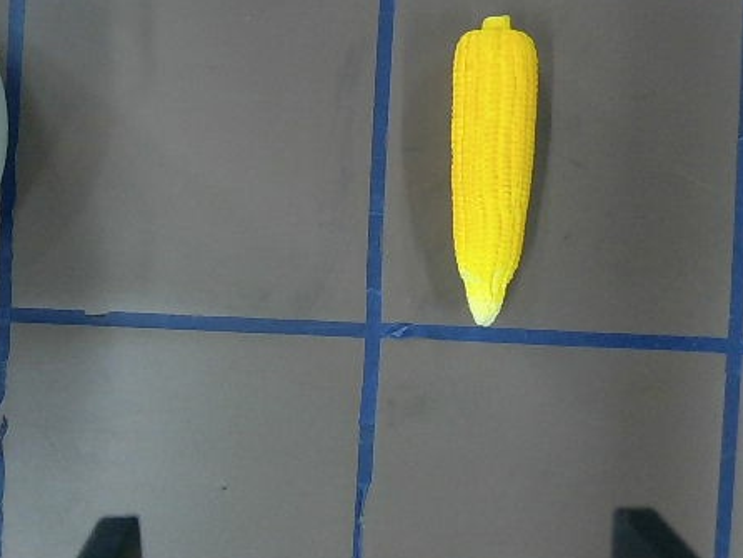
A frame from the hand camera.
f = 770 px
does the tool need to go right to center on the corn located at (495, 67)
Yes
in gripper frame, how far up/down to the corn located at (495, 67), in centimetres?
It's 13.6 cm up.
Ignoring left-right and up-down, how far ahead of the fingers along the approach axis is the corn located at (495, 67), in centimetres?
That'd be 31.8 cm.
